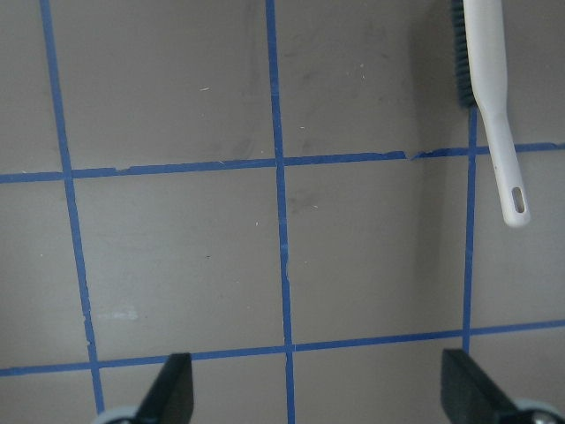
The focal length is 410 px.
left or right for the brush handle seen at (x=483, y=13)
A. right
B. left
A.
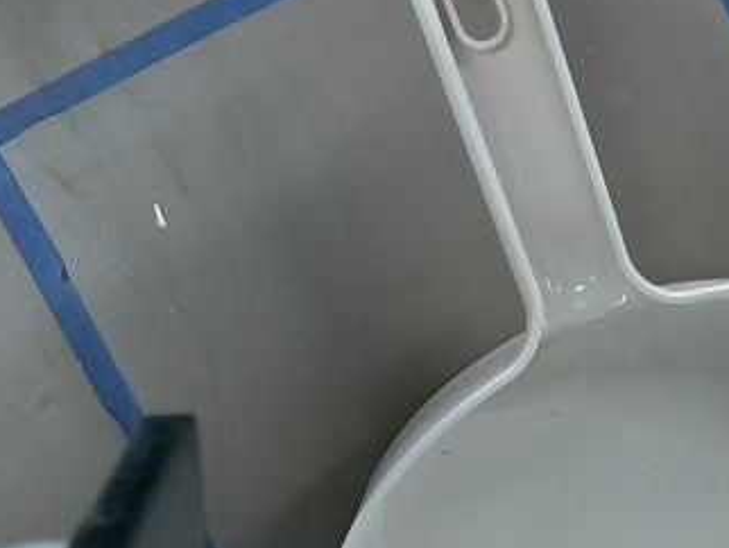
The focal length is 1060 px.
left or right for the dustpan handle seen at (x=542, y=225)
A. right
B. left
A.
